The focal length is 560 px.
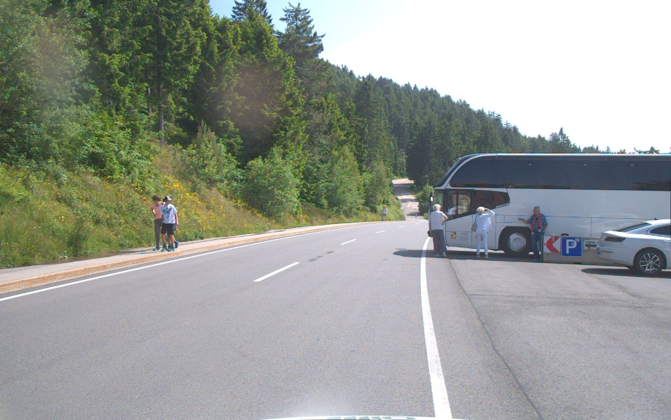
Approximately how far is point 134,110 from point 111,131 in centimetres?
416

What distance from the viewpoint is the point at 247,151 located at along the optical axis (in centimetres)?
4474

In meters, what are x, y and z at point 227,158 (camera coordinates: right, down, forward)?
(-8.58, -3.47, 42.68)

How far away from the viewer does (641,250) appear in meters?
14.6

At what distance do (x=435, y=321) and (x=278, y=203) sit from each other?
101 feet

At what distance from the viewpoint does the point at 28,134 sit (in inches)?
758

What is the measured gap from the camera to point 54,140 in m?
21.6

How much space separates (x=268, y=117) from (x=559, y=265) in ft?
104

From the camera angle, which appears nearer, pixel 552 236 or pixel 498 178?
pixel 552 236

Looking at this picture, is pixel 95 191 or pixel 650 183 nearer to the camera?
pixel 650 183

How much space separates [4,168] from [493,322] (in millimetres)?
14848

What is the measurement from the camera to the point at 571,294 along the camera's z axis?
34.2 ft

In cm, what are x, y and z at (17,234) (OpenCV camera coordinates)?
(-805, 66, 1402)

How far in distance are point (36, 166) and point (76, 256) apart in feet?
15.6

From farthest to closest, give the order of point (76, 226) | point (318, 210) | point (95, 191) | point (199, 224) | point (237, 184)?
point (318, 210)
point (237, 184)
point (199, 224)
point (95, 191)
point (76, 226)

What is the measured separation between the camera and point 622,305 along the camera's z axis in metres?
9.27

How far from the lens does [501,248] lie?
20.2 m

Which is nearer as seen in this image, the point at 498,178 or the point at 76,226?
the point at 76,226

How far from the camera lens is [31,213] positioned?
15839 millimetres

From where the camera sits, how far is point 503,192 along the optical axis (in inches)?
755

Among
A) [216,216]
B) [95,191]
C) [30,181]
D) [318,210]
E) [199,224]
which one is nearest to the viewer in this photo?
[30,181]

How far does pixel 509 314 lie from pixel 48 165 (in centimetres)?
1677

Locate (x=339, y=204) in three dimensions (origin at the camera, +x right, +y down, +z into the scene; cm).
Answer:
(-16, -23, 5952)
